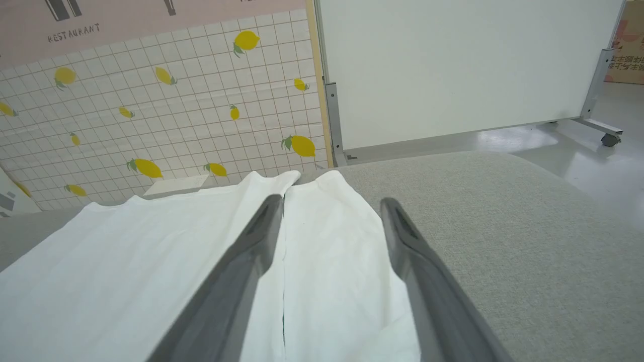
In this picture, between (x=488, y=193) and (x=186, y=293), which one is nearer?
(x=186, y=293)

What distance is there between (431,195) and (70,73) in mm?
1078

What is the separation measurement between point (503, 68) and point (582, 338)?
1.09 m

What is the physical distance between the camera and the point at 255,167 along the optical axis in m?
0.93

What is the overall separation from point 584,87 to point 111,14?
1731 mm

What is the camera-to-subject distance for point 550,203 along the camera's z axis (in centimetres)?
28.2

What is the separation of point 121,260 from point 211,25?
68.6 cm

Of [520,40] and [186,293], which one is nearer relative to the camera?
[186,293]

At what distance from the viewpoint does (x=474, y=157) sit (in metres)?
0.39

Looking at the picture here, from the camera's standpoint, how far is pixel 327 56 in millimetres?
901

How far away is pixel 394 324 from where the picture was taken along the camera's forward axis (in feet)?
0.57

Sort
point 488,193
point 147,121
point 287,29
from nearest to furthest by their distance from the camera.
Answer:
point 488,193, point 287,29, point 147,121

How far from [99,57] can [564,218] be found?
1125 millimetres

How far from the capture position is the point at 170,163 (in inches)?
36.03

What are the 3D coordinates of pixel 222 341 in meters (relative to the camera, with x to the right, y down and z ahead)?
(-0.022, 0.035, 0.053)

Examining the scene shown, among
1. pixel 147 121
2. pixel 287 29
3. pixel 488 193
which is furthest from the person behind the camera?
pixel 147 121

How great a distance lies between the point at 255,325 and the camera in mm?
191

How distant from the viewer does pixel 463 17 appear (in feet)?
2.80

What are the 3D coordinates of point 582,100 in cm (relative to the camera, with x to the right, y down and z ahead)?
(112.8, -34.9, 101.7)

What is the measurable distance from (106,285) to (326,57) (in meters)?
0.90

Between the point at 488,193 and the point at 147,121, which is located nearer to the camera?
the point at 488,193

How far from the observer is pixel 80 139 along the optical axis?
85.0 centimetres

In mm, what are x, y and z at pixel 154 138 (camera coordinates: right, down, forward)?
(-589, -151, 860)
